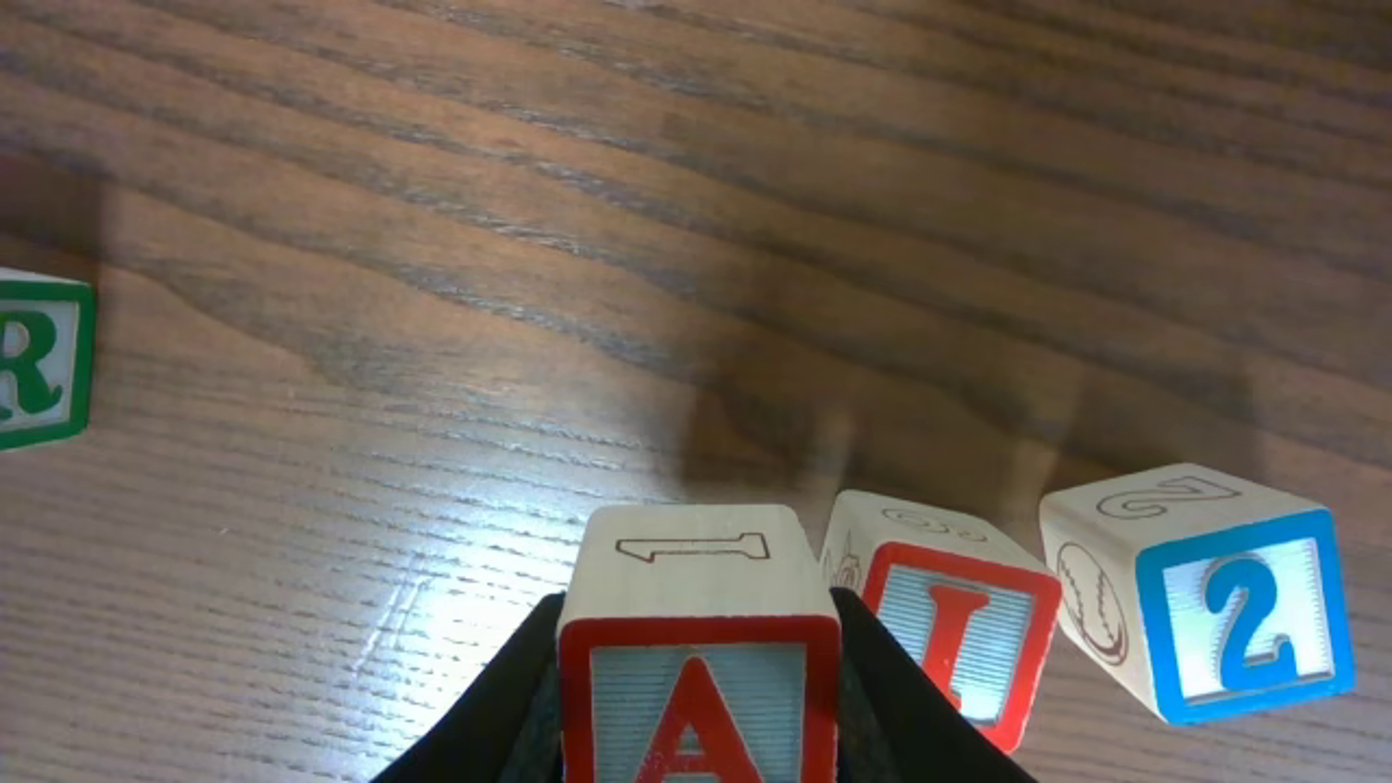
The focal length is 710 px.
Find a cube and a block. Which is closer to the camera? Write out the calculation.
Cube: at (960, 590), depth ≈ 10.5 cm
Block: at (699, 631), depth ≈ 7.4 cm
Comparison: 7.4 < 10.5
Closer to the camera: block
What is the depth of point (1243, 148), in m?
0.13
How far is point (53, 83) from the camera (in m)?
0.13
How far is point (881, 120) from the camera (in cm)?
12.7
